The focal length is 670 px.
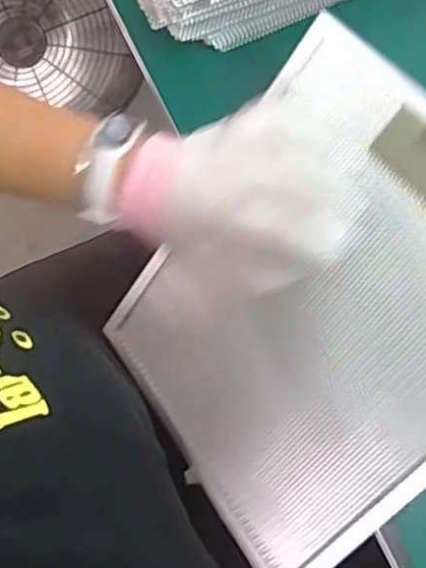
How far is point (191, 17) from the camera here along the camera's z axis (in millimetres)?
491

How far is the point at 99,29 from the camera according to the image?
1.349 metres

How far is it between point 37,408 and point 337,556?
0.946 ft

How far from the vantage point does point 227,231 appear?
0.402 metres

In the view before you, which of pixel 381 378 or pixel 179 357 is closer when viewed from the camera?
pixel 381 378

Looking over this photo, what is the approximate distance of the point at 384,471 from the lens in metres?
0.481

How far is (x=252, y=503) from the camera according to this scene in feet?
1.818

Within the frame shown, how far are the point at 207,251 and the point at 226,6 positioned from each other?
0.204m

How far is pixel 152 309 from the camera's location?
1.936ft

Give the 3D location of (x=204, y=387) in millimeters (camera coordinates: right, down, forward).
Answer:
(-7, 82, 582)

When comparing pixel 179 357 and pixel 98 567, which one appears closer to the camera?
pixel 98 567

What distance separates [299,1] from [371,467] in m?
0.359

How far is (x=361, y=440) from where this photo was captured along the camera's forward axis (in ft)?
1.626

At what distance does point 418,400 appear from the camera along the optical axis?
1.507ft

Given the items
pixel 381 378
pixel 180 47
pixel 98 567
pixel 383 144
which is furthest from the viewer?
pixel 180 47

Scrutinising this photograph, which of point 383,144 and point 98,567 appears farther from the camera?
point 383,144

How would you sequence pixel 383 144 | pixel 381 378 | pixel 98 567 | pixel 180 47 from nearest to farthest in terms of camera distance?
pixel 98 567 < pixel 383 144 < pixel 381 378 < pixel 180 47

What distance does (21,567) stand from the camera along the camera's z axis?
26.9 centimetres

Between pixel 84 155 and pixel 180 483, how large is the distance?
1.323 ft

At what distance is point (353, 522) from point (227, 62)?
368mm

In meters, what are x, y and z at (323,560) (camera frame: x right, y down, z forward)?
(0.078, 0.188, 0.516)

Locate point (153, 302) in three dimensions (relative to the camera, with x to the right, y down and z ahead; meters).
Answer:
(-0.050, 0.013, 0.588)

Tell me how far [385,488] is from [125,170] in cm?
27.2
